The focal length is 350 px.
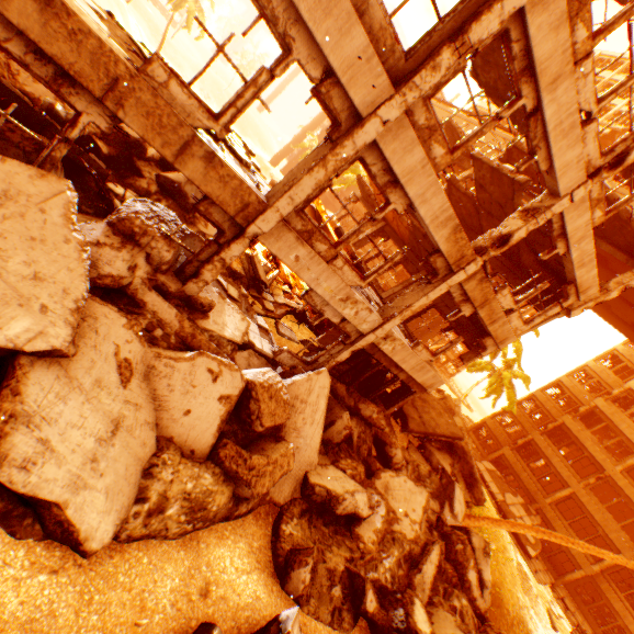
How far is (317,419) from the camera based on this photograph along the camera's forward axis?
9267mm

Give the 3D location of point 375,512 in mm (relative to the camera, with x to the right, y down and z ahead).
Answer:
(1497, 5055, 9196)

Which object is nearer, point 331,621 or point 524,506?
point 331,621

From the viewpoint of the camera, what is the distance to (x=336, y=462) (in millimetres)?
9872

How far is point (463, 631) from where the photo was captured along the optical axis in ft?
26.2

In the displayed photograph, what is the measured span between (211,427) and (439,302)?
40.6ft

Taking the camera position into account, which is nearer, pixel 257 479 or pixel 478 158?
pixel 257 479

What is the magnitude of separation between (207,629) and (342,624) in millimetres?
3361

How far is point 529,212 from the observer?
9.24m

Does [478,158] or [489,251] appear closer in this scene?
[489,251]

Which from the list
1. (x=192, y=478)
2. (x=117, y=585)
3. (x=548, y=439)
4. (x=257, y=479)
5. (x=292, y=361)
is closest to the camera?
(x=117, y=585)

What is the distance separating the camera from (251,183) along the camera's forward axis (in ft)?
22.7

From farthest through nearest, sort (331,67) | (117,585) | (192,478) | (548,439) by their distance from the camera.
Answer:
(548,439) > (192,478) > (331,67) > (117,585)

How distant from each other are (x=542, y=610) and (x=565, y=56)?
30.1 meters

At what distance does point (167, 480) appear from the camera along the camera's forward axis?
5.73m

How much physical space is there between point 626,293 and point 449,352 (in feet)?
116

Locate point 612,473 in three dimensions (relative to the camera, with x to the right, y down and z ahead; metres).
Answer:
(23.89, 12.64, 29.36)

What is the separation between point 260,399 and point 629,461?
35475 millimetres

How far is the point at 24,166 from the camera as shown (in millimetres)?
4837

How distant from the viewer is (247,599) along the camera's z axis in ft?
19.6

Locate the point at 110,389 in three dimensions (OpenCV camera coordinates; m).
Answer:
(-3.21, 1.13, 5.36)

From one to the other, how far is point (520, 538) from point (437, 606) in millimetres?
24810

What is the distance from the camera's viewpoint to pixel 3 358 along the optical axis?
421cm
